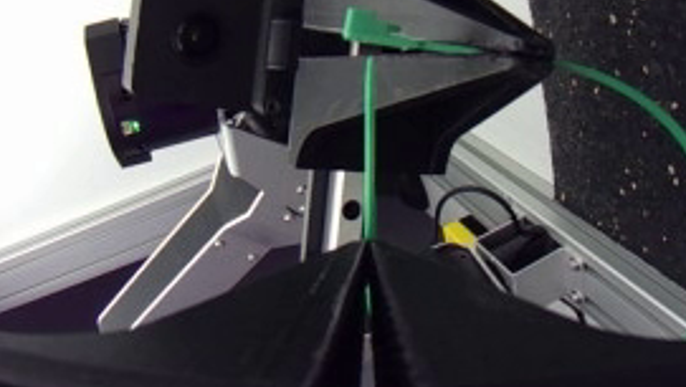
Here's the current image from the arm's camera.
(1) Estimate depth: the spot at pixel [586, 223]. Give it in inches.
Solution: Roughly 18.3 in.
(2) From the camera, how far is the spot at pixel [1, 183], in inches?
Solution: Around 28.1 in.
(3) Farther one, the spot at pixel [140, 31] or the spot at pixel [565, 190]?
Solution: The spot at pixel [565, 190] is the farther one.
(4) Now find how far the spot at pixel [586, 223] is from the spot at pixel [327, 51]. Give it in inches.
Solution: My estimate is 14.4 in.
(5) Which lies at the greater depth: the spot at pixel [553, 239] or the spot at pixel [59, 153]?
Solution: The spot at pixel [59, 153], by depth.
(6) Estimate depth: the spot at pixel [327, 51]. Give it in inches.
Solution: Roughly 6.9 in.
